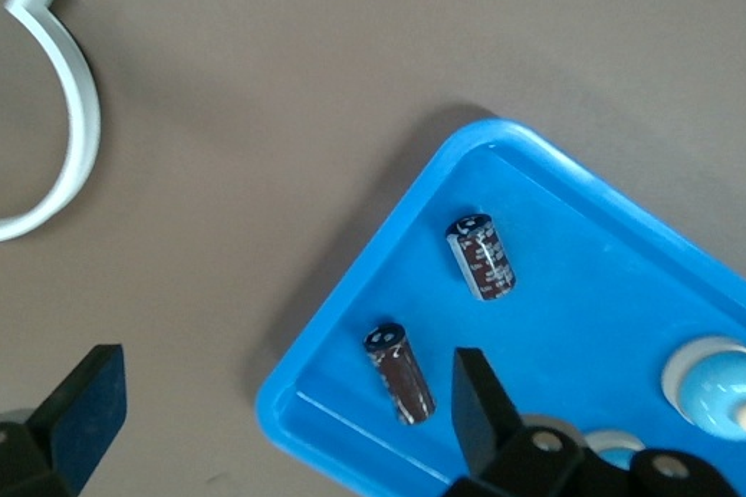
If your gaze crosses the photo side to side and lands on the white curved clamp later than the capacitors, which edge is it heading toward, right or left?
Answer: left
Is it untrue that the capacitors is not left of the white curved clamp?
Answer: no
